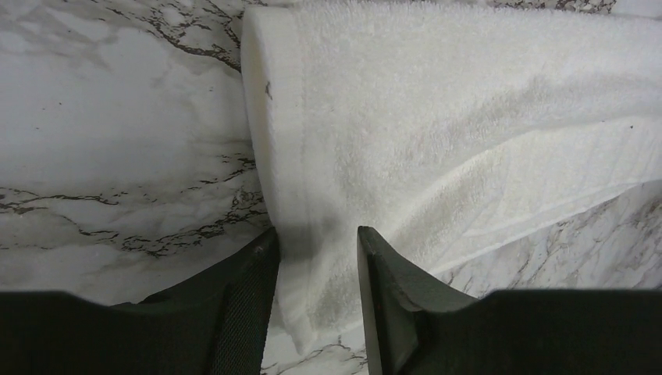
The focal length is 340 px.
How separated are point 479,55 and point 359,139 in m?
0.078

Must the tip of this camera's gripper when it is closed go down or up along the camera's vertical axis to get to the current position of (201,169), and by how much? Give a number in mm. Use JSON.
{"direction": "up", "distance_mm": 27}

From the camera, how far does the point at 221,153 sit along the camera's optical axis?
0.416ft

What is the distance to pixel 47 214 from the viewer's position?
10.5 cm

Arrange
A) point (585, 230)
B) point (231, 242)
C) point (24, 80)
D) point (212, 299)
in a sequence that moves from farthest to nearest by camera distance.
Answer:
1. point (585, 230)
2. point (231, 242)
3. point (24, 80)
4. point (212, 299)

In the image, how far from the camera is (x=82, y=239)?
113 millimetres

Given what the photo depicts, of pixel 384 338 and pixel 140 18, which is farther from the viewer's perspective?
pixel 140 18

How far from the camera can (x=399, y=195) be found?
0.174m

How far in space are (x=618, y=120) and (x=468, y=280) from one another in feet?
0.579

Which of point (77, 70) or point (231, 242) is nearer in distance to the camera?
point (77, 70)

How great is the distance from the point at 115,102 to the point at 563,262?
39.7 cm

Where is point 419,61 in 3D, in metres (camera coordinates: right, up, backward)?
(0.039, 0.059, -0.152)

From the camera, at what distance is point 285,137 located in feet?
0.426

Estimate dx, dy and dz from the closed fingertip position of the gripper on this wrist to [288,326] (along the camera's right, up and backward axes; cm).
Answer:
(-1.5, -4.7, -1.6)

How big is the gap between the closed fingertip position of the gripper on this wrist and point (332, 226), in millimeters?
12

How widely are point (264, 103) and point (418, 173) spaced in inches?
3.56

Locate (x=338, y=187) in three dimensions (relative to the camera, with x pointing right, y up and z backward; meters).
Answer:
(0.002, 0.002, -0.153)

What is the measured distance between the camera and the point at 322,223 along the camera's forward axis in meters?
0.154

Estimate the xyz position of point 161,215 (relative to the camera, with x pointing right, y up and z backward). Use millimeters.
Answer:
(-63, -9, -124)

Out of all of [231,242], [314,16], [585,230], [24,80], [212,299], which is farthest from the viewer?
[585,230]

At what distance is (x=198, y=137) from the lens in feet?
0.396

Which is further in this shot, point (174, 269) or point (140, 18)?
point (174, 269)

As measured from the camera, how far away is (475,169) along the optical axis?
7.82 inches

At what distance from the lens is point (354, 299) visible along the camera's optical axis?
0.595 ft

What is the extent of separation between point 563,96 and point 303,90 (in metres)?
0.181

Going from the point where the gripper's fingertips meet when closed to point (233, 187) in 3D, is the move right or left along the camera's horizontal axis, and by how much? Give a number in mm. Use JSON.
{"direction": "left", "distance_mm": 32}
